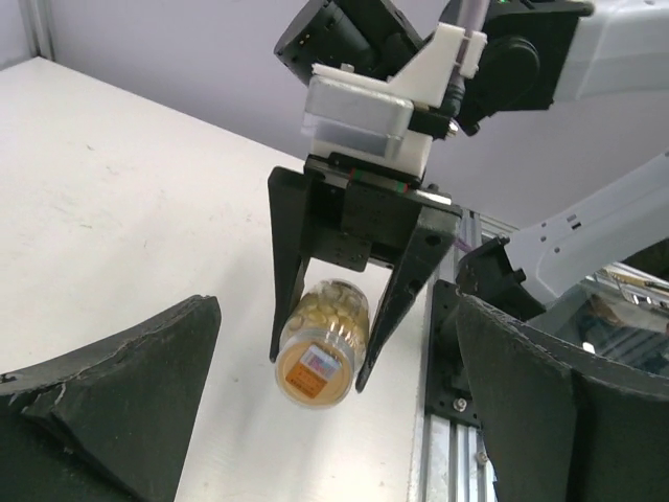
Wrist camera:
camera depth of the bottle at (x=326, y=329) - 0.21 metres
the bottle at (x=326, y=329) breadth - 0.05 metres
